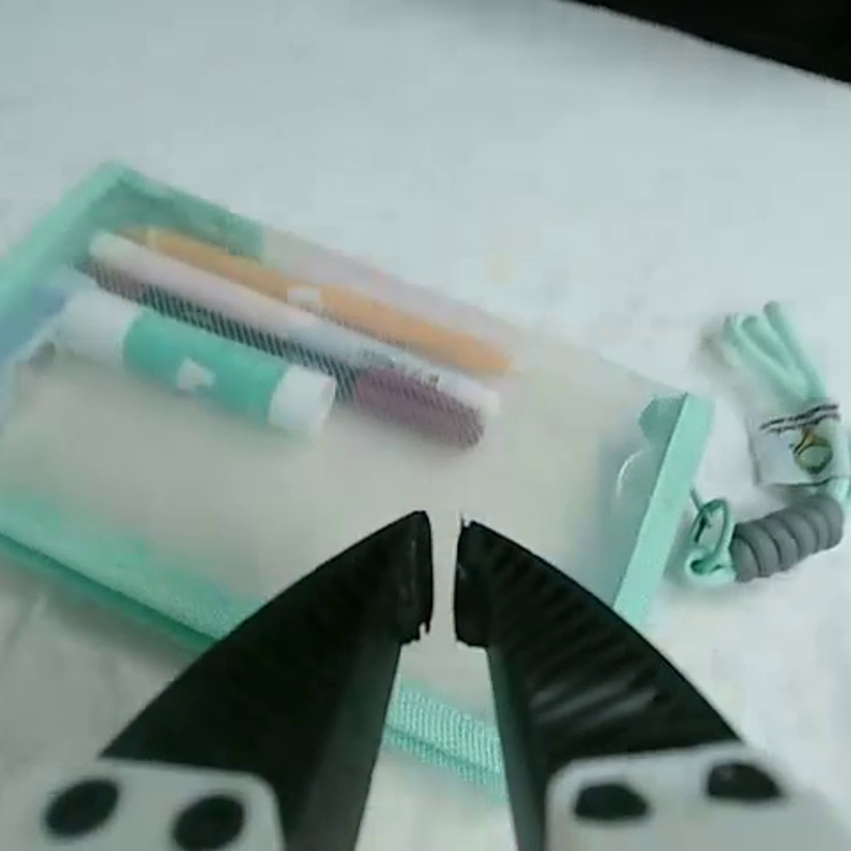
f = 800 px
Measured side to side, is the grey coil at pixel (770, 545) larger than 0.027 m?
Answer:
No
